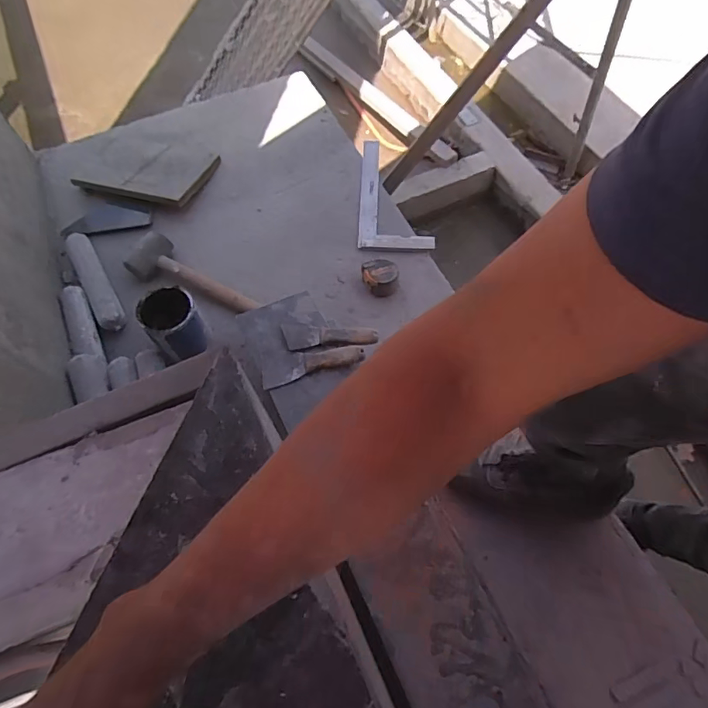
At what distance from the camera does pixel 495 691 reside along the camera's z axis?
0.614 m

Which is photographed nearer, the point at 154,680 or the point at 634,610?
the point at 154,680

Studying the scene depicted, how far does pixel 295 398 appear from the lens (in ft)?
2.654

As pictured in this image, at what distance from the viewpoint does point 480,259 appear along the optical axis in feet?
7.082

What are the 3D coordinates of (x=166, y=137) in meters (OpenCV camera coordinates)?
(-0.496, -0.571, 1.253)

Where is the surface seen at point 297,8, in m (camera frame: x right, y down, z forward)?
(-0.244, -1.481, 2.033)

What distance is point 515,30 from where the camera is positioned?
1480 millimetres

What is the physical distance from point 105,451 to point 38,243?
733mm

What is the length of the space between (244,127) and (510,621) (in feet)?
4.291

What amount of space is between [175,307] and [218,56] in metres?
1.886

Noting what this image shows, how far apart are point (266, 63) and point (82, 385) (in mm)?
1919

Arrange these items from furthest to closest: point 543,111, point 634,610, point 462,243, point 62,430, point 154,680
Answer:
point 543,111 > point 462,243 > point 634,610 > point 62,430 > point 154,680

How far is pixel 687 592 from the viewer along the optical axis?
5.038 ft

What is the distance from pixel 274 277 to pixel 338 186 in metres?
0.300

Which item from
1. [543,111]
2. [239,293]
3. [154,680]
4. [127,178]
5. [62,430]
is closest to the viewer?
[154,680]

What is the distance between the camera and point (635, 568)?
757 millimetres

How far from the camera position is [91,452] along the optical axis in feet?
1.480

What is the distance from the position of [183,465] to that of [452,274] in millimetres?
1891

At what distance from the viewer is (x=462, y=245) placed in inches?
85.21

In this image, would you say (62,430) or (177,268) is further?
(177,268)

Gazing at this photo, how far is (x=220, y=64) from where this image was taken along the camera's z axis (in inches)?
87.99

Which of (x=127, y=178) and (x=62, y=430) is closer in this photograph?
(x=62, y=430)

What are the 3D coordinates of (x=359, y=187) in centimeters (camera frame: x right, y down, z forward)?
(1.4, -40.7, 115.7)
